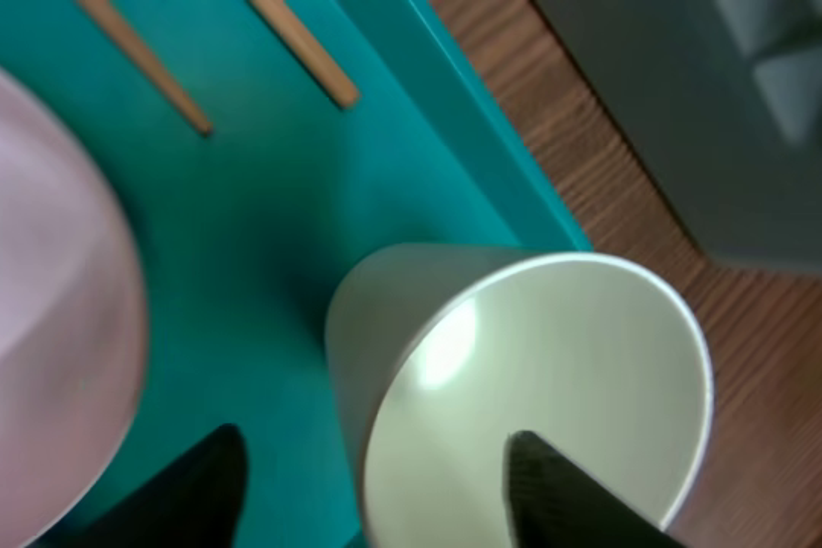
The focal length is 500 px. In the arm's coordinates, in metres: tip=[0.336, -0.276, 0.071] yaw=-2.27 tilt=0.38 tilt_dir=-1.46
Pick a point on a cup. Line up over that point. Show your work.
Cup: at (501, 379)
Spot straight below the gripper: (374, 451)
Offset right in the picture ≈ 0.053 m
Offset up in the picture ≈ -0.009 m, after correcting for the viewing angle (in raw pixels, the point is above the landing spot)
Picture right, in the arm's axes = (cos(yaw), sin(yaw)) = (cos(-2.27), sin(-2.27)) = (-0.644, -0.765)
Picture up, in the arm's axes = (-sin(yaw), cos(yaw)) = (0.765, -0.644)
Move = offset right · picture right + offset up · picture up = 0.053 · (-0.644, -0.765) + (-0.009) · (0.765, -0.644) = (-0.041, -0.035) m
Target = tip + move = (0.336, -0.276) + (-0.041, -0.035) = (0.295, -0.311) m
Length of the move = √((-0.041)² + (-0.035)²) = 0.054 m
Already lined up (within 0.02 m)? 0.054 ≥ 0.02, so no
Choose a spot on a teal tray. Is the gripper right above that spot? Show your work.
Teal tray: at (271, 274)
Spot straight below the gripper: (374, 451)
Offset right in the picture ≈ -0.014 m
Offset up in the picture ≈ 0.021 m
Picture right, in the arm's axes = (cos(yaw), sin(yaw)) = (cos(-2.27), sin(-2.27)) = (-0.644, -0.765)
Picture up, in the arm's axes = (-sin(yaw), cos(yaw)) = (0.765, -0.644)
Move = offset right · picture right + offset up · picture up = -0.014 · (-0.644, -0.765) + 0.021 · (0.765, -0.644) = (0.025, -0.003) m
Target = tip + move = (0.336, -0.276) + (0.025, -0.003) = (0.361, -0.279) m
Length of the move = √(0.025² + (-0.003)²) = 0.025 m
Lined up (within 0.02 m)? 0.025 ≥ 0.02, so no
